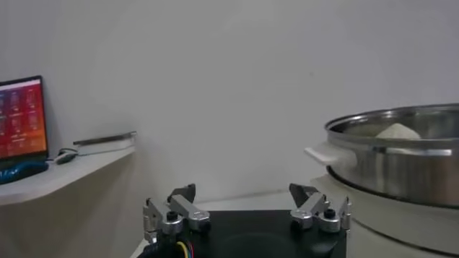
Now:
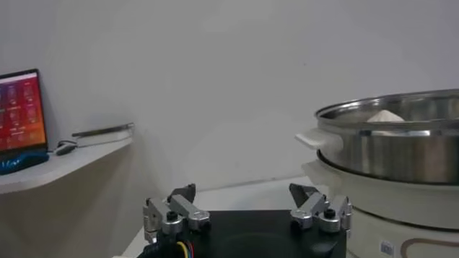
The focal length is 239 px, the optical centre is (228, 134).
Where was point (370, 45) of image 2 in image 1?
[378, 56]
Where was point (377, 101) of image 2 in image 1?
[389, 113]
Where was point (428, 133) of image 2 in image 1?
[449, 152]
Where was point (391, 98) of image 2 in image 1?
[405, 111]
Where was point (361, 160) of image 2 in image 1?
[376, 178]
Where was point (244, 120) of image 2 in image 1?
[248, 130]
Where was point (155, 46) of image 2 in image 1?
[160, 54]
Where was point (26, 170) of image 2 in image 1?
[25, 180]
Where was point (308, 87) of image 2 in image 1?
[315, 97]
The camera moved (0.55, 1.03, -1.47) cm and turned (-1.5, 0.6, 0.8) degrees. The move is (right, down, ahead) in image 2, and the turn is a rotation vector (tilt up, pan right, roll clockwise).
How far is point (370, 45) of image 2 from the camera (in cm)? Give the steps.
Same point in image 1: (378, 56)
Lens distortion: small
Without the rotation = (378, 56) rotated by (1.5, -0.6, -0.8) degrees = (375, 47)
Parallax in x = 375 - 370 = 5 px, too small to triangulate
Estimated depth ≈ 64.4 cm
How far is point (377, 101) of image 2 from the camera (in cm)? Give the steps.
Same point in image 1: (389, 113)
Lens distortion: small
Without the rotation = (389, 113) rotated by (1.5, -0.6, -0.8) degrees = (385, 105)
Parallax in x = 385 - 377 = 8 px, too small to triangulate
Estimated depth ≈ 48.3 cm
